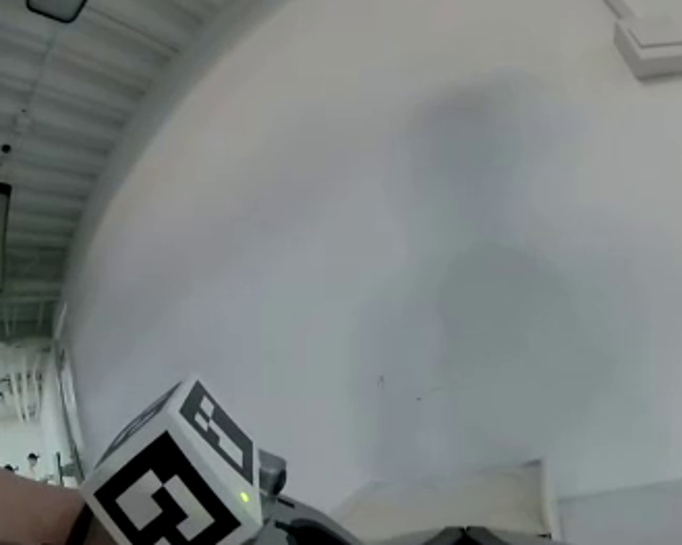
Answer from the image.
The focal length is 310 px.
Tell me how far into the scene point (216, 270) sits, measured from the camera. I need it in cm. roughly 78.4 centimeters
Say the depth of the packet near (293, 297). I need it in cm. I'd need a view that shows the packet, and this one doesn't.
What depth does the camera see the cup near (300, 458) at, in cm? I don't see any cup in this image.
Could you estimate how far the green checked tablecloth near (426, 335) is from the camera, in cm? This image doesn't seem to have a green checked tablecloth in it.
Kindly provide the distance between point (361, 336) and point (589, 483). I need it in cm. roughly 39.4 centimeters
